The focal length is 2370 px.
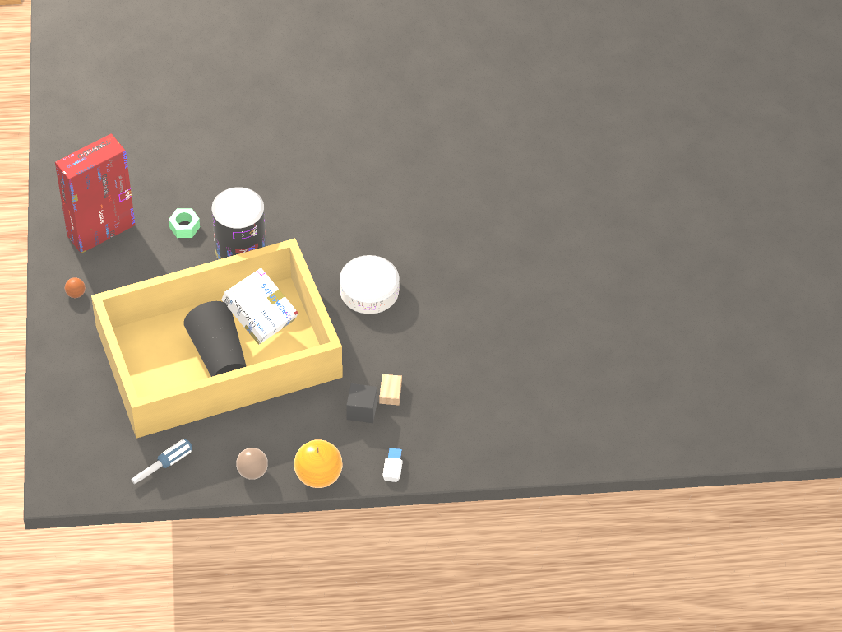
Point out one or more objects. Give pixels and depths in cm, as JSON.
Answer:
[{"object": "can", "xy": [369, 284], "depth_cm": 337.9}, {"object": "ball", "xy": [75, 287], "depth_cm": 337.7}]

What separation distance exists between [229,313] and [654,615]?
1.014m

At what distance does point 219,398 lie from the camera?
128.26 inches

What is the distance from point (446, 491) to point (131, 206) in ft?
2.105

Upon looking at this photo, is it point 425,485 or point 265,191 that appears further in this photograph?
point 265,191

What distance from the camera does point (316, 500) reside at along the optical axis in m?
3.210

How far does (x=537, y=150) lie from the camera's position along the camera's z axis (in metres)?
3.576

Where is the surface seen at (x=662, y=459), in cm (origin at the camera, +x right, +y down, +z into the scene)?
(33.1, 19.7, 325.6)

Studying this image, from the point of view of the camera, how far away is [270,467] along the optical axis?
3238 mm

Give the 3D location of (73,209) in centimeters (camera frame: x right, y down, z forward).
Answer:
(-49.2, -15.1, 336.2)

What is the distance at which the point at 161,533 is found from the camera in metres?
3.988

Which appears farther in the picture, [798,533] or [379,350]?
[798,533]

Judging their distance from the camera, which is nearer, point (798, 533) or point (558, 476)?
point (558, 476)

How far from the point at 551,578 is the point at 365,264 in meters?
0.808

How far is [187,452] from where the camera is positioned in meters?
3.234

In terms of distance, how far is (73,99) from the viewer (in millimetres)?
3618

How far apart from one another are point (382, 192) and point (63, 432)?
0.611 meters

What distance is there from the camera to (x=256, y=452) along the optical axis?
320.3 cm
